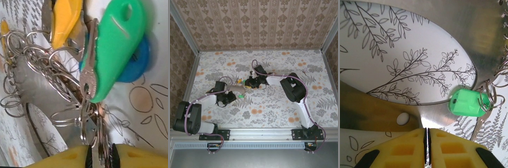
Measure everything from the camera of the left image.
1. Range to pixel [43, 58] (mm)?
152 millimeters
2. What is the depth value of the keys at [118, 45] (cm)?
7.9 centimeters
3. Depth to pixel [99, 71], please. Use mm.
92 millimeters
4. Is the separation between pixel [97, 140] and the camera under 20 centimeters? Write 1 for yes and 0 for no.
1
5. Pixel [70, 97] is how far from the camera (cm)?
13.3 centimeters
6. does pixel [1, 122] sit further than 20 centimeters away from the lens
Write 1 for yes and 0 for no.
1
